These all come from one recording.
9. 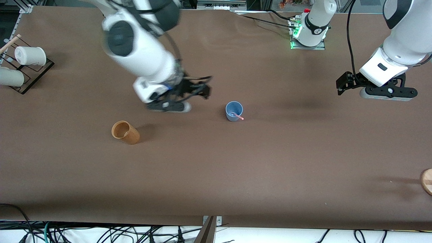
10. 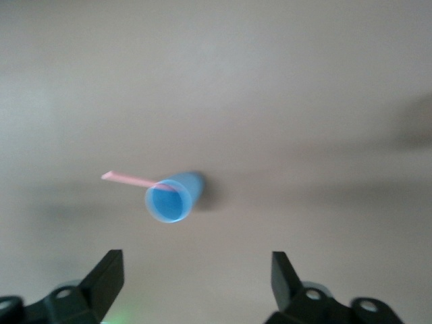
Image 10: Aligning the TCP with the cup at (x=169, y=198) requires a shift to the left.
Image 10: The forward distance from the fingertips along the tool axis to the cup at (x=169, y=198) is 35.5 cm.
